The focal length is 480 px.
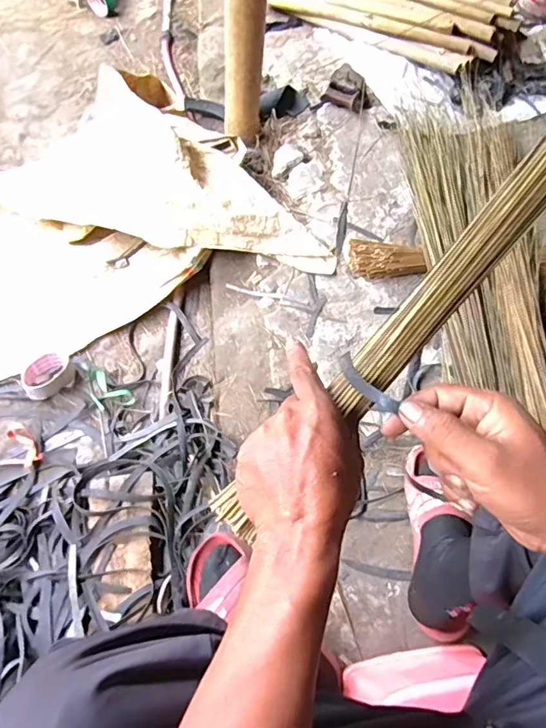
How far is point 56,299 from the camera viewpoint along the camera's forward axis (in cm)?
104.5

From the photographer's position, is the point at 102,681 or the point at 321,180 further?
the point at 321,180

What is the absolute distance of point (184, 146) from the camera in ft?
3.03

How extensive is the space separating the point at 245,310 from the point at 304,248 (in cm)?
17.3

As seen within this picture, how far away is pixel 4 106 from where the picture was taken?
1.25 meters

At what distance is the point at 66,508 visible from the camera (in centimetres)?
85.3

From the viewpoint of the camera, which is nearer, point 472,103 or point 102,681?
point 102,681

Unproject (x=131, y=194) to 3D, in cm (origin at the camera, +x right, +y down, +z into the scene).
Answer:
(-28.1, -34.0, 96.2)

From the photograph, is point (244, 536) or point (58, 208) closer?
point (244, 536)

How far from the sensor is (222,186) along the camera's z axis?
93.4 centimetres

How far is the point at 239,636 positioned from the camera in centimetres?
31.2

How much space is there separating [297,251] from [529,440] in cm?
72.8

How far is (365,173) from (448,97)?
0.33 meters

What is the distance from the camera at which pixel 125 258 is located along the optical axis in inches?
42.03

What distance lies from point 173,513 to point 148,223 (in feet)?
1.83

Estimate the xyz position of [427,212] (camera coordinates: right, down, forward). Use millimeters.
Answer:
(317, -310, 958)

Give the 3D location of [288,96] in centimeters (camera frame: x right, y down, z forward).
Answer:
(3.9, -65.7, 115.2)

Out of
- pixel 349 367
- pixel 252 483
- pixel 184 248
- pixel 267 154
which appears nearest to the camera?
pixel 252 483

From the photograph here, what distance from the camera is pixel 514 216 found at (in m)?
0.39

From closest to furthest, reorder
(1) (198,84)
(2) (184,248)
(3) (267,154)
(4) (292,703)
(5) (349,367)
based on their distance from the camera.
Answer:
(4) (292,703) → (5) (349,367) → (2) (184,248) → (3) (267,154) → (1) (198,84)

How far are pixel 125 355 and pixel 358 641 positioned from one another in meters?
0.66

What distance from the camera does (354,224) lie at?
3.284ft

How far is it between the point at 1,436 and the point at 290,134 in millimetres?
903
